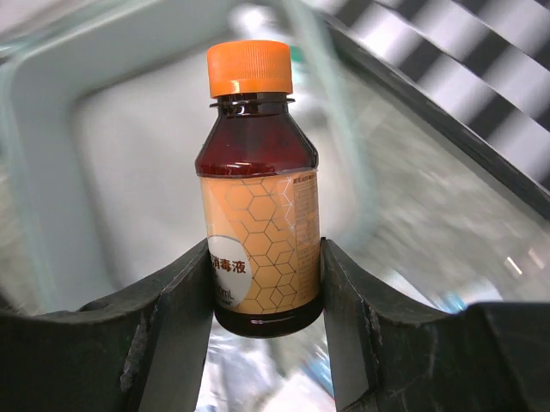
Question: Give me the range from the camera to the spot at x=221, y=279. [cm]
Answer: 12.0 centimetres

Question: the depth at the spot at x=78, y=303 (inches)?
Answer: 10.7 inches

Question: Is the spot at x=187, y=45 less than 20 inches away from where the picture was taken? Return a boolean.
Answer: True

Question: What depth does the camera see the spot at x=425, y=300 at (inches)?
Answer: 11.2 inches

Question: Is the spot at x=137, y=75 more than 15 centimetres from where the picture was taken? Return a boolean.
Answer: True

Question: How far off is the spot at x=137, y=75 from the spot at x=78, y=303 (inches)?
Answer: 8.5 inches

